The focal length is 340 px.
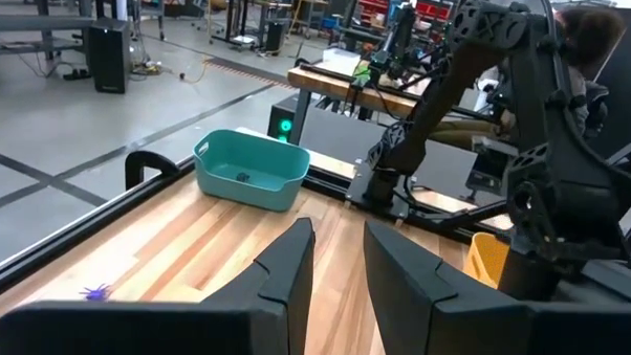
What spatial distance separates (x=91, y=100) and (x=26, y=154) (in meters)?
1.086

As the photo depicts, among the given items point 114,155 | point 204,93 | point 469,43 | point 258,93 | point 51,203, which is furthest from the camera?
point 258,93

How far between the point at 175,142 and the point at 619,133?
346.6cm

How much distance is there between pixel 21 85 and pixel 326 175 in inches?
136.09

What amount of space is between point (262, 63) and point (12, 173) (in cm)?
389.1

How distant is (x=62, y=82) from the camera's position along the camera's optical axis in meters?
3.163

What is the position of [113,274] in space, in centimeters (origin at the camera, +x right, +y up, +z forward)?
(-25.6, -12.4, 42.4)

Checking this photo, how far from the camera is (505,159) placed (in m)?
1.876

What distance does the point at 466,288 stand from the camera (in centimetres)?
6.2

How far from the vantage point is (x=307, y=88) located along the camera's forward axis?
5.596ft

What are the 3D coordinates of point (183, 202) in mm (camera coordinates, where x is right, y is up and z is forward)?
(-228, -44, 584)

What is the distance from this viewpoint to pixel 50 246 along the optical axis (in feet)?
1.374

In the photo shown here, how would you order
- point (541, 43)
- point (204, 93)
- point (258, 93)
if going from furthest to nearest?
point (258, 93)
point (204, 93)
point (541, 43)

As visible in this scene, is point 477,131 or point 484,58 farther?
point 477,131

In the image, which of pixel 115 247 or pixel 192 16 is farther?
pixel 192 16

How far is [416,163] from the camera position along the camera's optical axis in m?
0.629

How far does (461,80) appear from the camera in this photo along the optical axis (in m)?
0.481

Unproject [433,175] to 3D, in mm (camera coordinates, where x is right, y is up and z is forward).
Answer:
(576, 10, 1665)

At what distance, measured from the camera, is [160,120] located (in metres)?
2.881

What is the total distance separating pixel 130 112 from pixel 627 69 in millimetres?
4229

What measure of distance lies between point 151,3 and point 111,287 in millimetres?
6313

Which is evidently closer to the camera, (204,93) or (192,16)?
(204,93)

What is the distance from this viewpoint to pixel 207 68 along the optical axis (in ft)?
14.833
